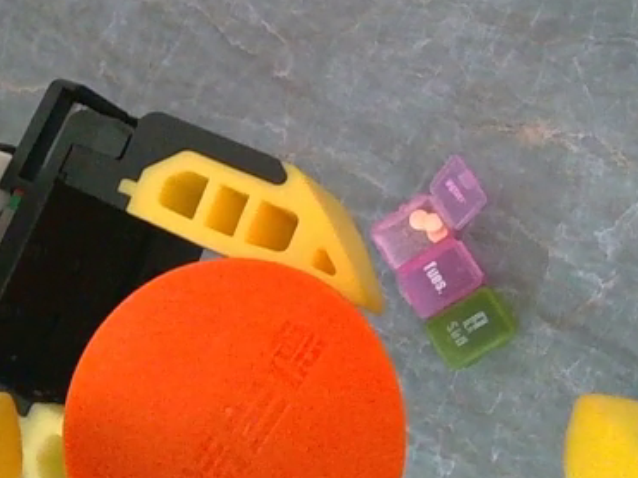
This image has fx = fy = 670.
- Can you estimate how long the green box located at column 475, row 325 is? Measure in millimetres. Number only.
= 40
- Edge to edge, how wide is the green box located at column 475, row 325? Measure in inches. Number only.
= 1
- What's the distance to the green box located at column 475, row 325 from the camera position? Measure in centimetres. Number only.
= 33
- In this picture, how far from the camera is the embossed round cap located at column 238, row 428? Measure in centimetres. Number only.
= 10
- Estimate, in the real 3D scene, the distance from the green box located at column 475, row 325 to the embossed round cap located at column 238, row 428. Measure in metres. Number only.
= 0.26
